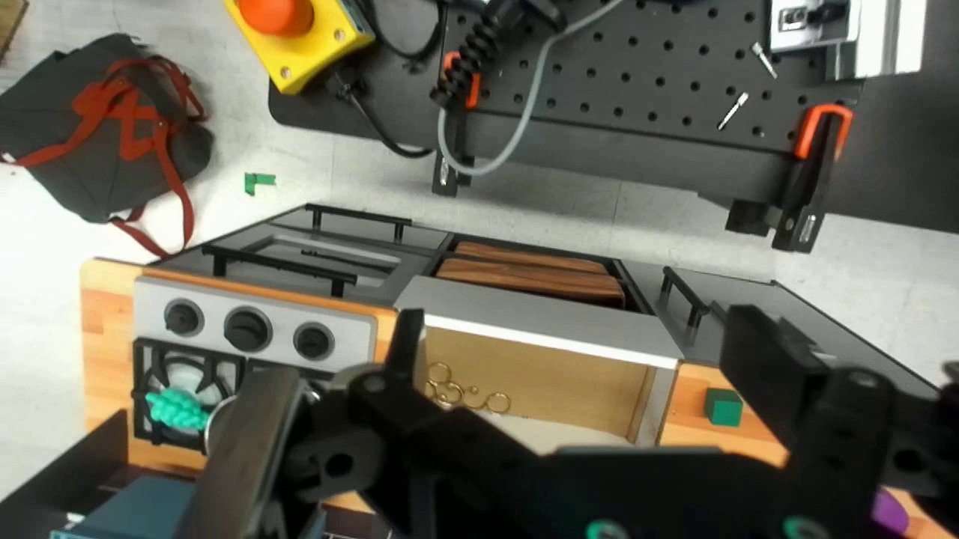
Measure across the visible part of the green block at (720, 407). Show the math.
Actual span ≈ 4.0 cm
Edge pixels: (705, 406), (742, 409)
Span in pixels = √((742 - 705)² + (409 - 406)²) = 37 px
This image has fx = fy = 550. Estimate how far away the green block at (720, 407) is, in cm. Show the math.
Distance = focal length · actual span / span in pixels = 550 · 4.0 / 37 = 59.5 cm
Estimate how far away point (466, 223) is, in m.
1.20
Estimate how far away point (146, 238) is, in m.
1.27
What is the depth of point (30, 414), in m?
1.45
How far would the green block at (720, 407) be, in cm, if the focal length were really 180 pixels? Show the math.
Distance = focal length · actual span / span in pixels = 180 · 4.0 / 37 = 19.5 cm
